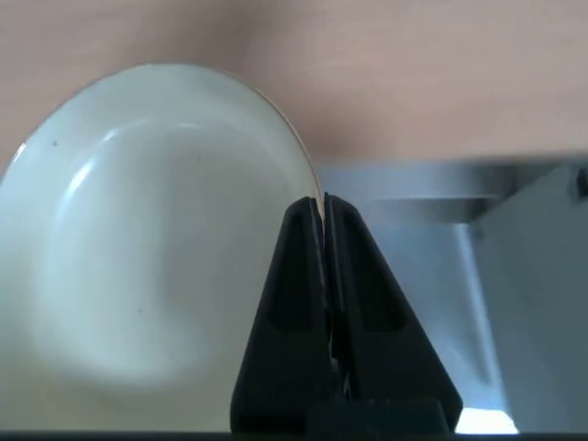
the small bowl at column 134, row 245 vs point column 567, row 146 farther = point column 567, row 146
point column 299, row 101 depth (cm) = 24.7
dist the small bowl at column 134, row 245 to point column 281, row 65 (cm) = 14.9
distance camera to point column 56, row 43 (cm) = 29.7
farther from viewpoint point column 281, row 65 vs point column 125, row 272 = point column 281, row 65
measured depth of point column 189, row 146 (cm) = 16.9
